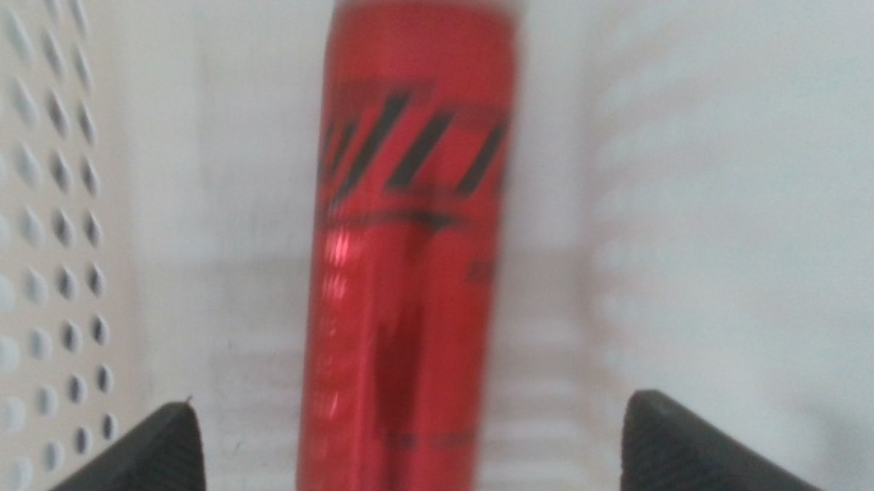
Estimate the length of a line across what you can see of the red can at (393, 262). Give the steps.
True span ≈ 5.1 cm
Edge pixels: (313, 257), (494, 270)
Apparent span = sqrt((494 - 313)^2 + (270 - 257)^2) = 181 px
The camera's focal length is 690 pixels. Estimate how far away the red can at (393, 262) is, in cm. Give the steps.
Depth = focal length * true span / apparent span = 690 * 5.1 / 181 = 19.4 cm
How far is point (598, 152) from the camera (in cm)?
24.5
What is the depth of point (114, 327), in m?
0.22
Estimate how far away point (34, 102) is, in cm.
19.2
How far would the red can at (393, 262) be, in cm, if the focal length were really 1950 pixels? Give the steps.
Depth = focal length * true span / apparent span = 1950 * 5.1 / 181 = 54.9 cm
